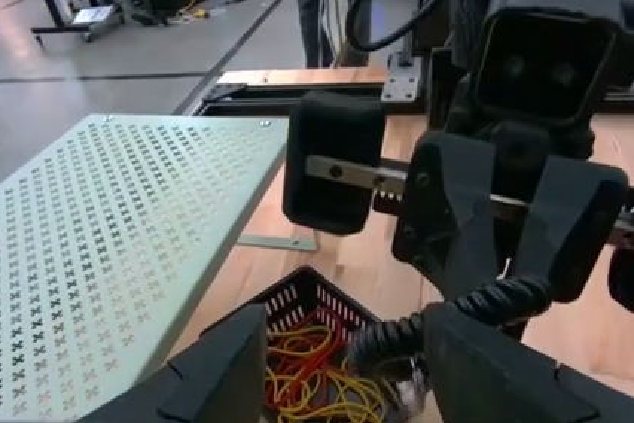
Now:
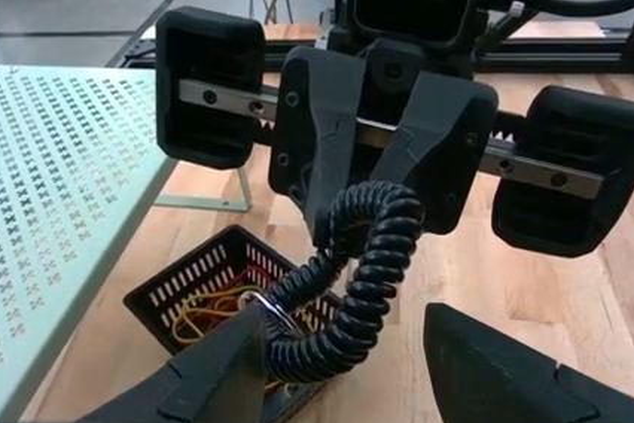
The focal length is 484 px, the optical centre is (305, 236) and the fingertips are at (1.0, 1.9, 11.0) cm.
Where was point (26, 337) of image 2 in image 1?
[118, 372]
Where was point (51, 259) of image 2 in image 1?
[141, 299]
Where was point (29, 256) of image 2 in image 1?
[121, 295]
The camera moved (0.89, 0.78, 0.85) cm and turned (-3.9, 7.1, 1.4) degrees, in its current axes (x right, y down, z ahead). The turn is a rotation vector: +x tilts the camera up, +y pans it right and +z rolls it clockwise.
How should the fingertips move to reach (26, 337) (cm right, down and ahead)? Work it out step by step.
Match in image 1: (118, 372)
Lens distortion: small, but the parallax is too slight for a reliable depth
Estimated depth ≈ 22.6 cm
Right of the camera ≈ -13.2 cm
Down from the camera ≈ 4.7 cm
From the fingertips = (right, down, depth) - fingertips = (-13.2, 4.7, 22.6) - (1.0, 1.9, 11.0) = (-14.2, 2.8, 11.6) cm
Between the fingers? no
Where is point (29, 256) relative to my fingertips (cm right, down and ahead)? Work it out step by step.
Match in image 1: (121, 295)
Lens distortion: small, but the parallax is too slight for a reliable depth
Estimated depth ≈ 26.4 cm
Right of the camera = (x - centre x) · depth / focal length = (29 - 305) · 26.4 / 484 = -15.1 cm
Down from the camera = (y - centre y) · depth / focal length = (256 - 236) · 26.4 / 484 = 1.1 cm
From the fingertips = (right, down, depth) - fingertips = (-15.1, 1.1, 26.4) - (1.0, 1.9, 11.0) = (-16.1, -0.8, 15.4) cm
Between the fingers? no
